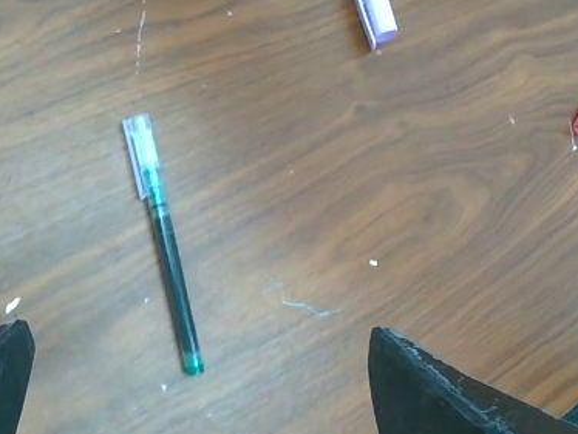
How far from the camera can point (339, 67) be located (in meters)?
0.392

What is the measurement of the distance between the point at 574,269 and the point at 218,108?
0.968 ft

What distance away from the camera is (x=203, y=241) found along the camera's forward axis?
332mm

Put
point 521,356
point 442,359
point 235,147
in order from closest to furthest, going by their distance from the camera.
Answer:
point 235,147 → point 442,359 → point 521,356

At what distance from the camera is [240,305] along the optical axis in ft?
1.107

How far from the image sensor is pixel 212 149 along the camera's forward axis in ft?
1.125

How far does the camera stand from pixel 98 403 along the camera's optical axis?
0.293 metres

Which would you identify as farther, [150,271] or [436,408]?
[150,271]

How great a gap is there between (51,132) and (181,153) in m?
0.070

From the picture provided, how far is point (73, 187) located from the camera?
30.4cm

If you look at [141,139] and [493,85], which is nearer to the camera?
[141,139]

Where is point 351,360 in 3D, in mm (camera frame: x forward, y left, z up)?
(366, -37, -87)

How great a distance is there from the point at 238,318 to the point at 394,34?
20.7 centimetres

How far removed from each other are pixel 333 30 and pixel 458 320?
0.206 meters

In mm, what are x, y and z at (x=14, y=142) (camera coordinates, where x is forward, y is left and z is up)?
(293, 138, 38)

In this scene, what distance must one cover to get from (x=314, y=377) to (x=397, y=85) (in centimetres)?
19.9

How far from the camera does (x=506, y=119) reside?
45.4 centimetres

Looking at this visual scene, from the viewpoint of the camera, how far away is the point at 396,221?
0.395m

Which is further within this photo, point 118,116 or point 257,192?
point 257,192

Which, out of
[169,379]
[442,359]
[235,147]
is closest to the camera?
[169,379]

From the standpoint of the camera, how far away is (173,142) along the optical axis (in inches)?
13.10

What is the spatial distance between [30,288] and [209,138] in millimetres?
128

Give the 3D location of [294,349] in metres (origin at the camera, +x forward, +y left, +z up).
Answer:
(0.349, -0.003, -0.077)
